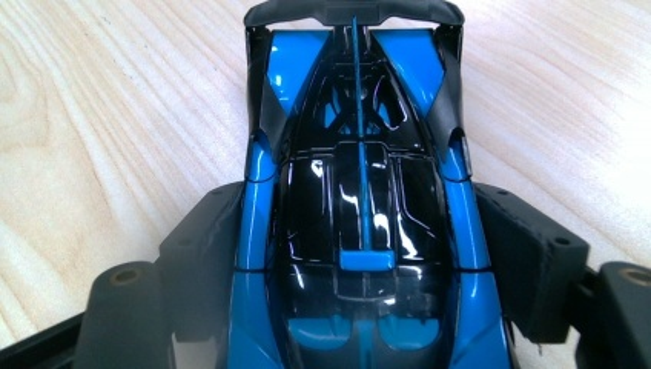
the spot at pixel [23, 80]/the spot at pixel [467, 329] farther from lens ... spot at pixel [23, 80]
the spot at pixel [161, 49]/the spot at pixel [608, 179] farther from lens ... spot at pixel [161, 49]
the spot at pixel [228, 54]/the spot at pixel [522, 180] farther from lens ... spot at pixel [228, 54]
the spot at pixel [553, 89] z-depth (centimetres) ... 13.2
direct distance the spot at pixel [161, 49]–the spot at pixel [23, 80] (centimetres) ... 5.6
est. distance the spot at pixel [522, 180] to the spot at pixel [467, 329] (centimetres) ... 6.9
